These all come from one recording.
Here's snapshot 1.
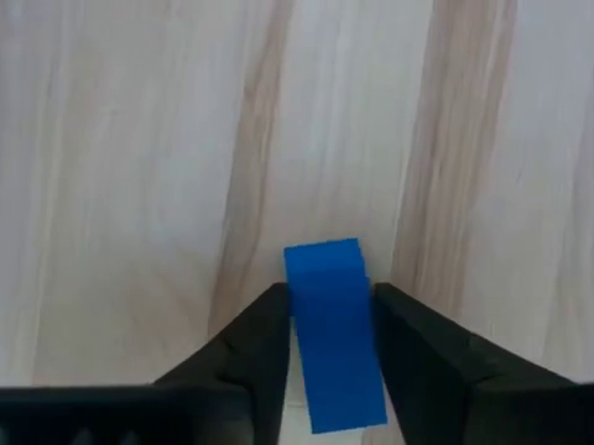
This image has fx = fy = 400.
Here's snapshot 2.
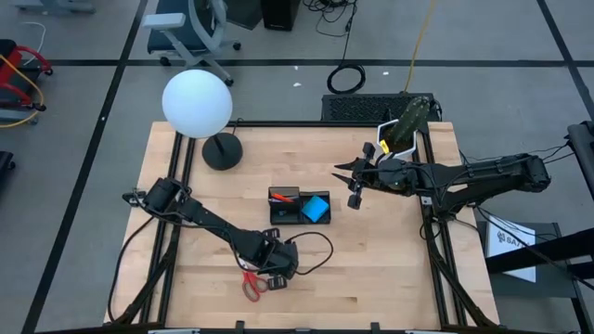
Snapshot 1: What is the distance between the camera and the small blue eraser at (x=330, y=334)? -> roughly 3.7in
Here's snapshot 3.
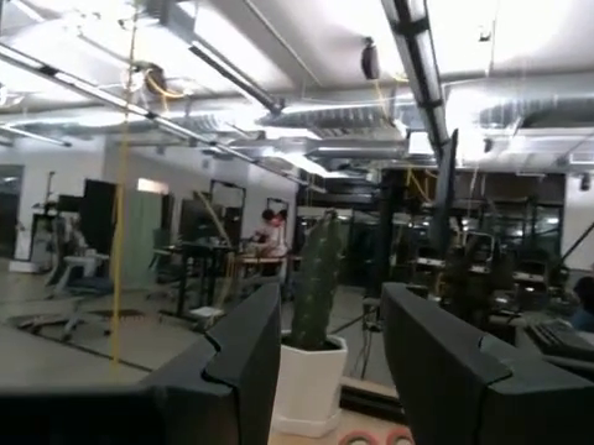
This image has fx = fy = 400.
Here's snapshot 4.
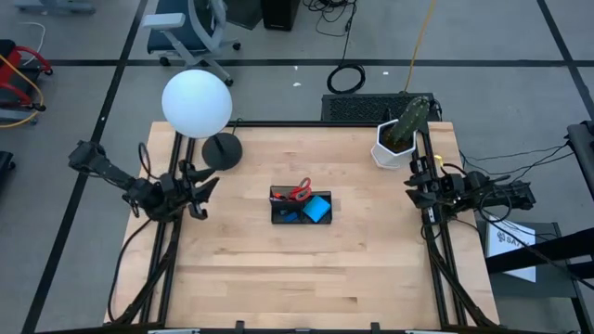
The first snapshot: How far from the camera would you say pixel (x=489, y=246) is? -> roughly 4.1in
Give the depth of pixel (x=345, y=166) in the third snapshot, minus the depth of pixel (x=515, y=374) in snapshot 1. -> 222.6in
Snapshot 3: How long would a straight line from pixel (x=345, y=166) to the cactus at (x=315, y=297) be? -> roughly 202.8in
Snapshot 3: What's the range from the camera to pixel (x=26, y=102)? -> roughly 215.2in
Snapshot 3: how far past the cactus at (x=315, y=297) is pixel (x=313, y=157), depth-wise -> roughly 200.0in
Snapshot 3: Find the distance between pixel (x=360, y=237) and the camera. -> roughly 216.6in
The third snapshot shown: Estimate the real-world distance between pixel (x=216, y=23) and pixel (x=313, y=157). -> roughly 94.6in
